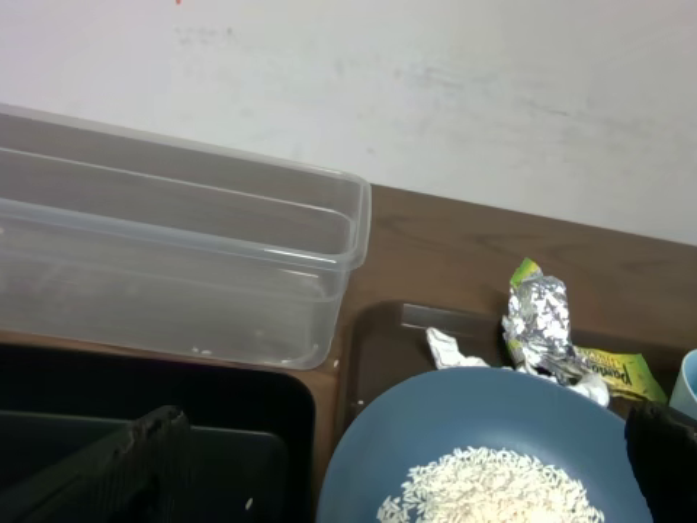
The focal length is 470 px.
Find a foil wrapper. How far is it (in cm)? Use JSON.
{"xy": [537, 327], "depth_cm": 36.3}
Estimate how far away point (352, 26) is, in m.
0.52
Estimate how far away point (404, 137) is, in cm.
58.6
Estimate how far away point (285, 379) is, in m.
0.25
